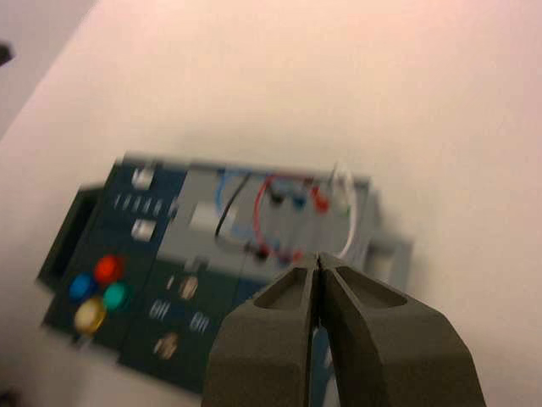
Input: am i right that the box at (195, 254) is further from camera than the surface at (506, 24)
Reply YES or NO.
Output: NO
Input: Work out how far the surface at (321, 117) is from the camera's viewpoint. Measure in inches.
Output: Measured from the camera, the surface at (321, 117) is 18.8 inches away.
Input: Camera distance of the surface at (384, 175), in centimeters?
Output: The surface at (384, 175) appears at a camera distance of 41.5 centimeters.
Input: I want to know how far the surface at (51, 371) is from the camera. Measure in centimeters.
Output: The distance from the camera to the surface at (51, 371) is 47.2 centimeters.
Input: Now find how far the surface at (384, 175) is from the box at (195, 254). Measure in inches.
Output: The surface at (384, 175) lies at a distance from the box at (195, 254) of about 9.0 inches.
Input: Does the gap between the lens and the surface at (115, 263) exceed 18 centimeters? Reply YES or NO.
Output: YES
